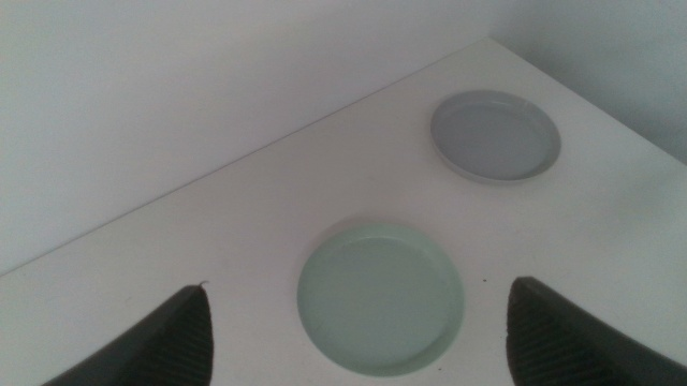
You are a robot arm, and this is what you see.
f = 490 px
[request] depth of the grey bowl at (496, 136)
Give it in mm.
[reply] 734
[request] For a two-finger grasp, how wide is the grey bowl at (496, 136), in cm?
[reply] 18.9
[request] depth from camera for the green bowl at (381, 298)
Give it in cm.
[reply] 56.5
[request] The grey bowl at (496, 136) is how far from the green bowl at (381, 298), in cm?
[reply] 32.6
